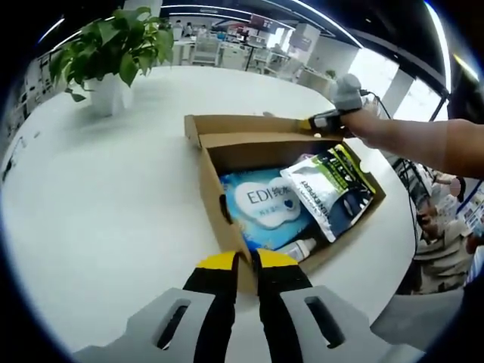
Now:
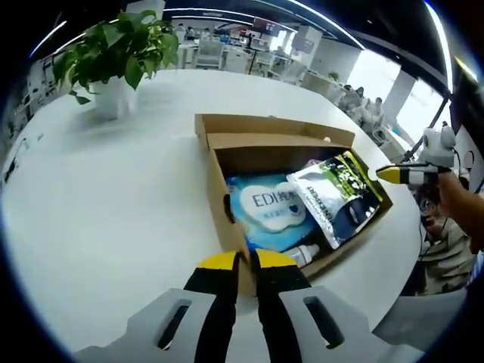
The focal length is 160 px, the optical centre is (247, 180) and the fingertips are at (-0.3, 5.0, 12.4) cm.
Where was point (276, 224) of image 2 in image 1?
[272, 221]
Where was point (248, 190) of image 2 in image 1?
[242, 187]
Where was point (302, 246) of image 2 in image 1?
[299, 240]
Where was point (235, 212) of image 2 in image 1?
[231, 211]
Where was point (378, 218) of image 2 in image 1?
[372, 210]
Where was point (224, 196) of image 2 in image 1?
[220, 196]
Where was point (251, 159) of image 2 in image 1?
[244, 156]
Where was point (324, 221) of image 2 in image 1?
[319, 215]
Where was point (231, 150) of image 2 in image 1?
[223, 148]
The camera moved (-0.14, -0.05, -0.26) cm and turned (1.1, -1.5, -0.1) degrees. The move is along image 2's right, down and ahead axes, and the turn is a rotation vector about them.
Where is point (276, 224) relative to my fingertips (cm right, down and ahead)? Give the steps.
In image 1: (272, 221)
Lens distortion: small
Corrected for the turn = (272, 221) rotated by (-1.1, 1.5, 0.1) degrees = (276, 225)
Disparity in y = 225 - 224 = 1 px, too small to triangulate
Depth by eye: about 19.5 cm
Right of the camera: about 3.6 cm
Down from the camera: about 5.7 cm
From the fingertips = (right, down, depth) - fingertips = (3.6, 5.7, 19.5) - (-0.3, 5.0, 12.4) = (3.9, 0.7, 7.1) cm
Is that point where the fingertips would close? no
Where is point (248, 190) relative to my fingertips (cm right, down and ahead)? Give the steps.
In image 1: (242, 187)
Lens distortion: small
Corrected for the turn = (242, 187) rotated by (-1.1, 1.5, 0.1) degrees = (246, 190)
Disparity in x = 246 - 248 = -2 px, too small to triangulate
Depth by eye: about 21.7 cm
Right of the camera = (x - centre x) * depth / focal length = (248 - 247) * 21.7 / 160 = 0.1 cm
Down from the camera = (y - centre y) * depth / focal length = (190 - 180) * 21.7 / 160 = 1.4 cm
From the fingertips = (right, down, depth) - fingertips = (0.1, 1.4, 21.7) - (-0.3, 5.0, 12.4) = (0.4, -3.6, 9.3) cm
Is that point where the fingertips would close? no
